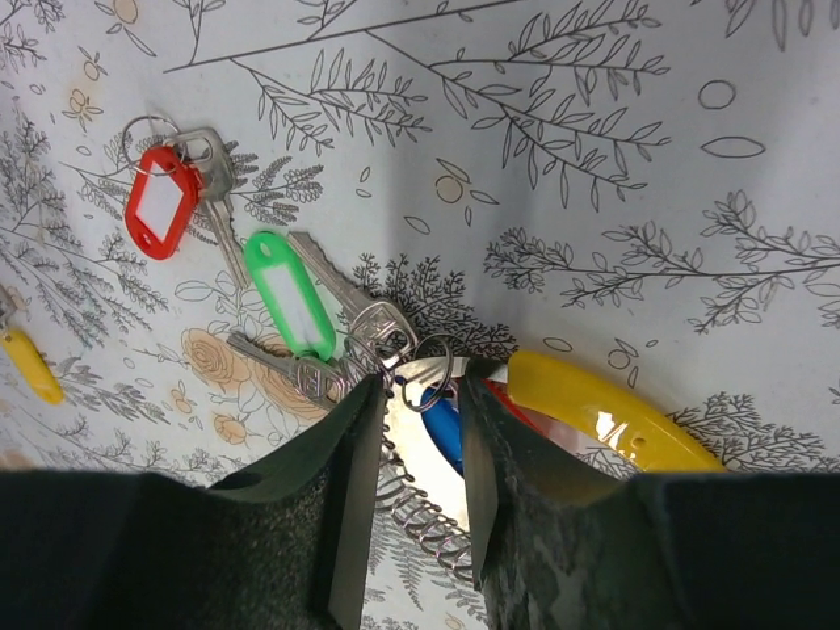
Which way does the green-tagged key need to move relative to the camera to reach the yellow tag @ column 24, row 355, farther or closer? Farther
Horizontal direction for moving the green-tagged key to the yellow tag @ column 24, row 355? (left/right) Left
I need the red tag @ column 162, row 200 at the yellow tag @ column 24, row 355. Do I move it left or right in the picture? Left
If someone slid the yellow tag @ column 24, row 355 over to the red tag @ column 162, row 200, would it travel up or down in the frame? Up
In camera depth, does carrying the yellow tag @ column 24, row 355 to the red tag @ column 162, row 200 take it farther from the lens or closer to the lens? Closer
